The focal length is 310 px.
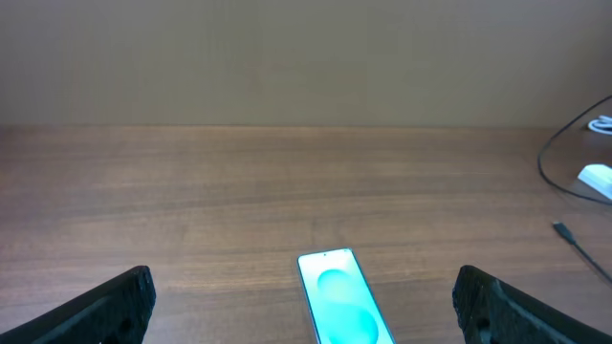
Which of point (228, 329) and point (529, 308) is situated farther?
point (228, 329)

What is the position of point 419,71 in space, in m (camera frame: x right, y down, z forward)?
(0.224, -0.203, 0.617)

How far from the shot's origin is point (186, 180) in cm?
48.1

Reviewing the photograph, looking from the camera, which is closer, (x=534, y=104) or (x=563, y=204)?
(x=563, y=204)

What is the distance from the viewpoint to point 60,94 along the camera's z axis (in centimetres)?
55.9

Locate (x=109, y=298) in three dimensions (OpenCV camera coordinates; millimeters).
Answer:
(-47, 30, 73)

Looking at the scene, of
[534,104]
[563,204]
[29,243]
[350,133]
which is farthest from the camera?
[534,104]

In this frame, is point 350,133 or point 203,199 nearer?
point 203,199

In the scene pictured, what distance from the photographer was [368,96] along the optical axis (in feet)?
2.087

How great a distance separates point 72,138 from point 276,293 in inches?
19.38

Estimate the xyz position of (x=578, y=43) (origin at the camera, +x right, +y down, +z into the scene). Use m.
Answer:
(0.549, -0.262, 0.621)

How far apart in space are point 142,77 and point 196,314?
0.446m

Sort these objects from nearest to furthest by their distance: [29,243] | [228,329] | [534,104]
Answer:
1. [228,329]
2. [29,243]
3. [534,104]

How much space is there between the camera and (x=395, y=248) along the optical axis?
1.294 feet

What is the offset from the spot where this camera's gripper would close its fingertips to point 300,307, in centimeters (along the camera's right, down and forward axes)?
(-0.5, 10.6, 22.6)

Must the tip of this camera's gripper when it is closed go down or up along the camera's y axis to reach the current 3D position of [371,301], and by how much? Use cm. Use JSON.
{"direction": "down", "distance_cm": 10.1}

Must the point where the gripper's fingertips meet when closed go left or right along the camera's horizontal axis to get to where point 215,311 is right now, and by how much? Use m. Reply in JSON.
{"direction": "left", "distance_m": 0.091}

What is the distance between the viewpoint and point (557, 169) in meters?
0.575

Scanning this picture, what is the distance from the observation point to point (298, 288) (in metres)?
0.339

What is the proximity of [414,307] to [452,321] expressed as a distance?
3.9 centimetres

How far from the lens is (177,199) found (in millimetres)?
444

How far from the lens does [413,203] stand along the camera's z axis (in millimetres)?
470

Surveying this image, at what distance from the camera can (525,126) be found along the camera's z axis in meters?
0.725

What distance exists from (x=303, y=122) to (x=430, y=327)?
17.71 inches

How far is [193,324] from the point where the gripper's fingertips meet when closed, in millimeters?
257

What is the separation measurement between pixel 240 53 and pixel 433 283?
0.478 metres

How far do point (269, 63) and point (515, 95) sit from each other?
541 mm
